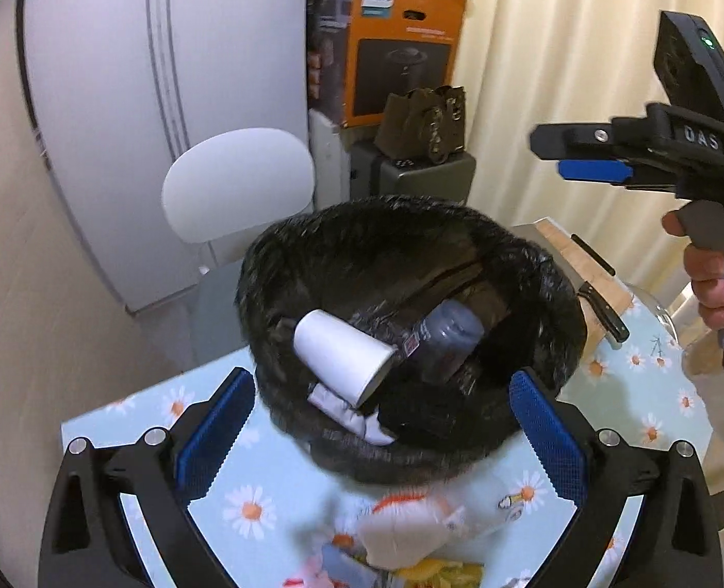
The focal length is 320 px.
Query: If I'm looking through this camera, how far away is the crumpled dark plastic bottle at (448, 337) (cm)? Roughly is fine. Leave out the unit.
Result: 31
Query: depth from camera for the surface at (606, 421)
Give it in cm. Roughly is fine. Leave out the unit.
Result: 31
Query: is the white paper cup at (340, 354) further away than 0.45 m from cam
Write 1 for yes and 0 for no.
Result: 0
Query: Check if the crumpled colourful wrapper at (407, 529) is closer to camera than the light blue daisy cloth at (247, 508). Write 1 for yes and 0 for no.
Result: 1
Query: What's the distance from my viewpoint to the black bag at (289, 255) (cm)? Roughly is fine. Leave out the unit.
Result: 26
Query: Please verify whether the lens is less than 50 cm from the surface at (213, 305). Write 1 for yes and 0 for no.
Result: 0
